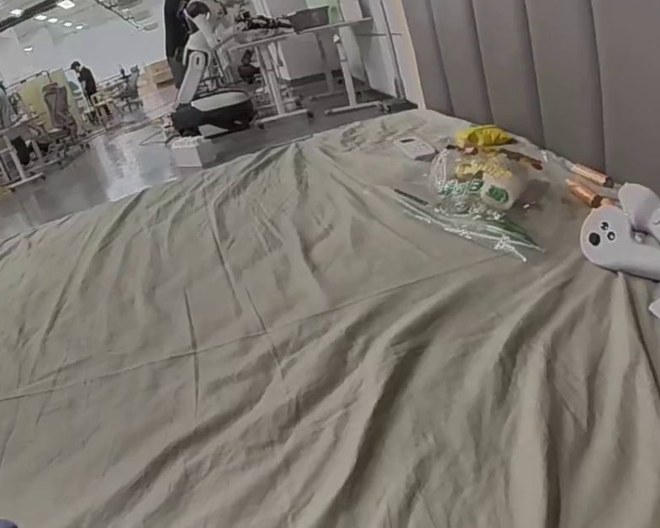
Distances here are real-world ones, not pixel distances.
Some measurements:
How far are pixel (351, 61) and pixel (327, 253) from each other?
443.1 cm
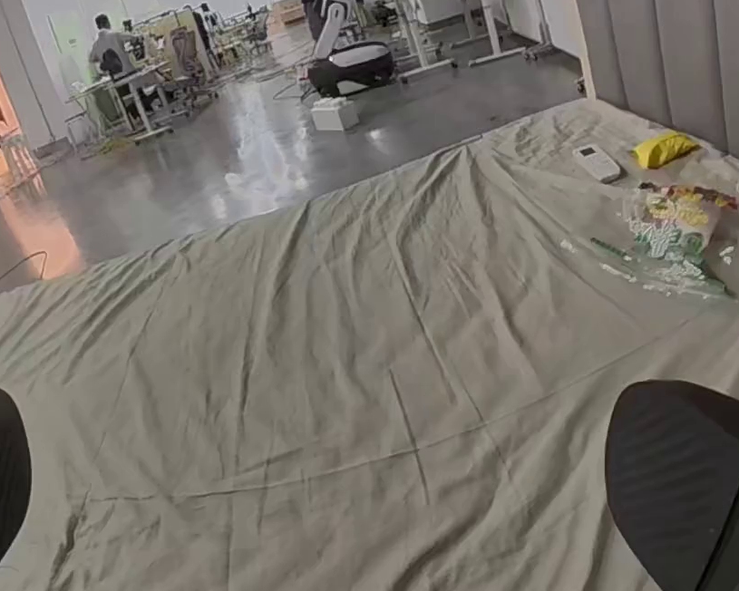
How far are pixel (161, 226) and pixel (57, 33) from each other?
531.2 cm
